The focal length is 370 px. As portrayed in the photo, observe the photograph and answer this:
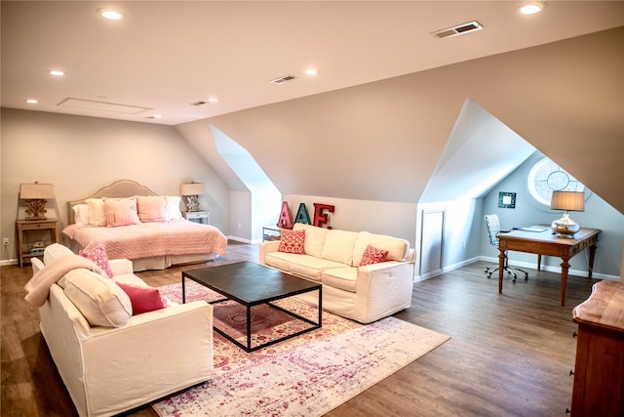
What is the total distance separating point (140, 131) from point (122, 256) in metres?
2.83

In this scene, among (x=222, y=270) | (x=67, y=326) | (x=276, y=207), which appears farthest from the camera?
(x=276, y=207)

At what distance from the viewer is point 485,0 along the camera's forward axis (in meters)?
2.04

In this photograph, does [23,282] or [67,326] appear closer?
[67,326]

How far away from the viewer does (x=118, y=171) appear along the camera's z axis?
22.6 feet

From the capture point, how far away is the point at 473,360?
3.00 metres

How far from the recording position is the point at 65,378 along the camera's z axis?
2.48 metres

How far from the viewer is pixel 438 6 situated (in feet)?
6.91

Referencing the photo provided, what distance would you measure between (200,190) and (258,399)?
5781mm

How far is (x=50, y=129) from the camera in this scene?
243 inches

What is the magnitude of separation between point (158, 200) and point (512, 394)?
6.09m

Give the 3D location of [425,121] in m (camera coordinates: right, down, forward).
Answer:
(1.21, -0.92, 3.96)

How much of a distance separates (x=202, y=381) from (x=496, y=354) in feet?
7.75

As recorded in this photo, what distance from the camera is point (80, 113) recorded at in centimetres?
621

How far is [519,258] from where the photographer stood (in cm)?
621

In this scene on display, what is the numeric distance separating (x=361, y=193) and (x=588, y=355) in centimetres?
398

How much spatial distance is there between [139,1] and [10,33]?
124 cm

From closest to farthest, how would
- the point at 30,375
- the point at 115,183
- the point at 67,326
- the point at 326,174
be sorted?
1. the point at 67,326
2. the point at 30,375
3. the point at 326,174
4. the point at 115,183

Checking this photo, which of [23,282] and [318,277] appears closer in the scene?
[318,277]

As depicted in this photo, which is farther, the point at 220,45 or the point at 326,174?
the point at 326,174

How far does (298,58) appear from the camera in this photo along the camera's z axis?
3.06 meters

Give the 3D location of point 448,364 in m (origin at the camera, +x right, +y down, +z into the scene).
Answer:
(1.08, 1.23, 2.94)

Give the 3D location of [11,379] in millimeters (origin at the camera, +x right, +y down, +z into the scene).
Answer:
(-2125, 1206, 2631)
